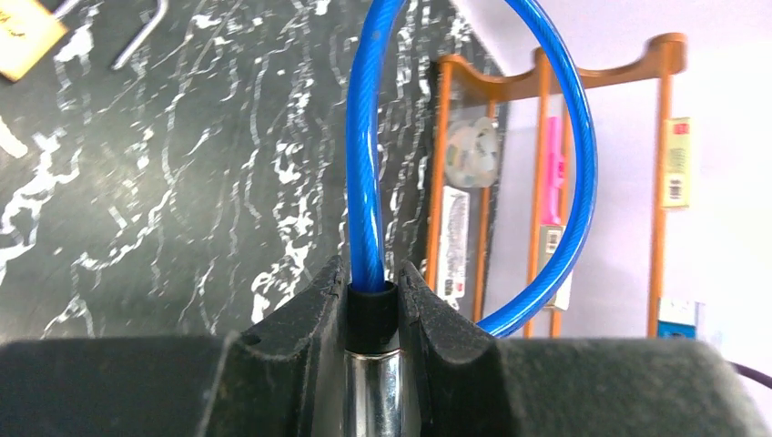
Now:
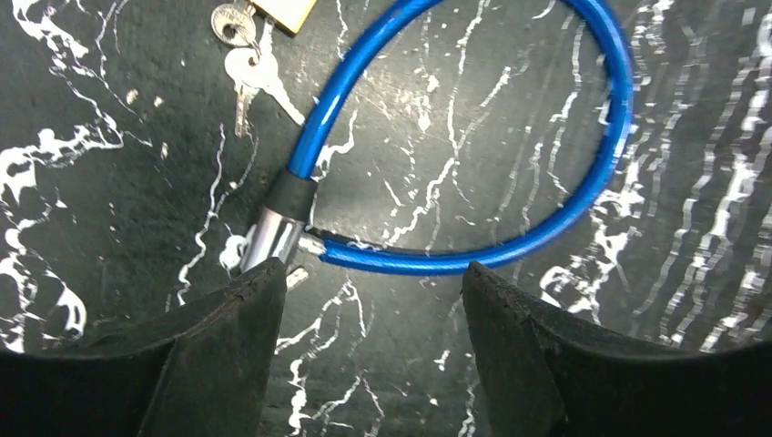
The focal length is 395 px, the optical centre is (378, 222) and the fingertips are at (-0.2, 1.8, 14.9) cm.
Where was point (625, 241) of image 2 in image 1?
[307, 252]
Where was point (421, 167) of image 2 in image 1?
[143, 196]
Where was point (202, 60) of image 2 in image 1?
out of view
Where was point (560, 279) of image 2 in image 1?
[266, 283]
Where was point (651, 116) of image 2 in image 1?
[307, 168]
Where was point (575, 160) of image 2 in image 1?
[263, 195]
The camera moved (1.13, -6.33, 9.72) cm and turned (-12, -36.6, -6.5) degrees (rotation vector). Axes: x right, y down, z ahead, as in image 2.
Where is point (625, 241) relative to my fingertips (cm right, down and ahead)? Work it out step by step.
In image 1: (307, 252)
Lens distortion: small
Corrected for the turn = (307, 252) rotated by (12, 36.6, 6.5) degrees = (577, 172)
Disparity in y = 172 - 241 = -69 px
Pixels from centre = 172 - 222 = -50 px
Depth = (focal length * move down - pixels from centre * move ahead) / disparity = (395 * (-6.33) - (-50) * 9.72) / (-69) = (-2500.35 - (-486)) / (-69) = -2014.35 / (-69) = 29.2 cm
Right of the camera ≈ 18.5 cm
Down from the camera ≈ 1.4 cm
From the fingertips = (right, down, depth) - fingertips = (18.5, 1.4, 29.2) - (-0.2, 1.8, 14.9) = (18.7, -0.4, 14.3) cm
Is that point where the fingertips would close? no
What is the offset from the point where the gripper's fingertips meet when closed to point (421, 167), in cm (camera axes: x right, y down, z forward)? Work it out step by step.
In image 1: (143, 196)
Lens distortion: small
Corrected for the turn = (143, 196) rotated by (12, 36.6, 6.5) degrees = (424, 107)
Disparity in y = 107 - 167 = -60 px
Pixels from centre = 107 - 222 = -115 px
Depth = (focal length * move down - pixels from centre * move ahead) / disparity = (395 * (-6.33) - (-115) * 9.72) / (-60) = (-2500.35 - (-1117.8)) / (-60) = -1382.55 / (-60) = 23.0 cm
Right of the camera = (x - centre x) * depth / focal length = (421 - 378) * 23.0 / 395 = 2.5 cm
Down from the camera = (y - centre y) * depth / focal length = (167 - 222) * 23.0 / 395 = -3.2 cm
From the fingertips = (right, down, depth) - fingertips = (2.5, -3.2, 23.0) - (-0.2, 1.8, 14.9) = (2.7, -5.0, 8.1) cm
Is that point where the fingertips would close? no
